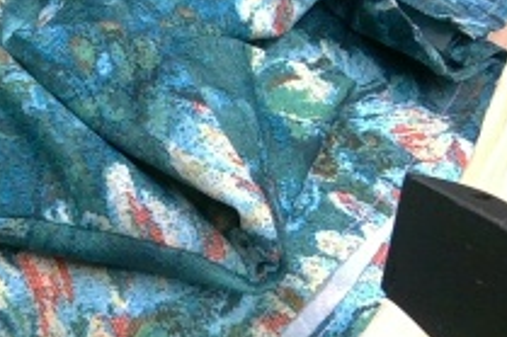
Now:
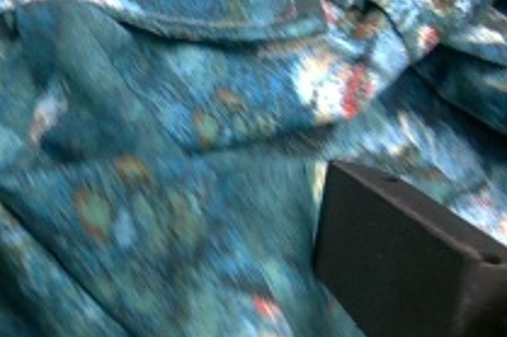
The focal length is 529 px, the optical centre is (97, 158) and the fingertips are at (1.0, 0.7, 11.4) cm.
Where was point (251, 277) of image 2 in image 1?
[189, 89]
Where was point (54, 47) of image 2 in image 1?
out of view
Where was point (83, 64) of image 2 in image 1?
out of view
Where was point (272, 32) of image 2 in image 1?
out of view
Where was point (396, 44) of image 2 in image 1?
out of view
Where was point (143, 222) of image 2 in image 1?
[116, 60]
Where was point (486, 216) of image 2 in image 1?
[385, 107]
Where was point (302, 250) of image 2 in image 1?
[232, 87]
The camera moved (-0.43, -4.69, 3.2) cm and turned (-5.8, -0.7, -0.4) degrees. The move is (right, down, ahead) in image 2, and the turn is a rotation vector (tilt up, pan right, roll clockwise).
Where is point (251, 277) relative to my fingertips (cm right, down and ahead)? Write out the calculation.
Match in image 1: (189, 89)
Lens distortion: small
Corrected for the turn = (189, 89) rotated by (5.8, 0.7, 0.4) degrees = (198, 34)
Disparity in y = 34 - 277 = -243 px
Pixels from centre = 34 - 158 = -124 px
Depth = (focal length × move down - pixels from centre × move ahead) / disparity = (529 × (-4.69) - (-124) × 3.2) / (-243) = (-2481.01 - (-396.8)) / (-243) = -2084.21 / (-243) = 8.6 cm
Right of the camera = (x - centre x) × depth / focal length = (251 - 97) × 8.6 / 529 = 2.5 cm
Down from the camera = (y - centre y) × depth / focal length = (277 - 158) × 8.6 / 529 = 1.9 cm
From the fingertips = (right, down, depth) - fingertips = (2.5, 1.9, 8.6) - (1.0, 0.7, 11.4) = (1.5, 1.2, -2.8) cm
If I closed now, would that point be between the fingertips? maybe
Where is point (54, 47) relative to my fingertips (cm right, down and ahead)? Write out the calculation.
Match in image 1: out of view, so can't triangulate
Estimated depth ≈ 11.7 cm
Right of the camera = (x - centre x) × depth / focal length = (54 - 97) × 11.7 / 529 = -1.0 cm
Down from the camera = (y - centre y) × depth / focal length = (47 - 158) × 11.7 / 529 = -2.5 cm
From the fingertips = (right, down, depth) - fingertips = (-1.0, -2.5, 11.7) - (1.0, 0.7, 11.4) = (-2.0, -3.2, 0.3) cm
If I closed now, would that point be between the fingertips? no
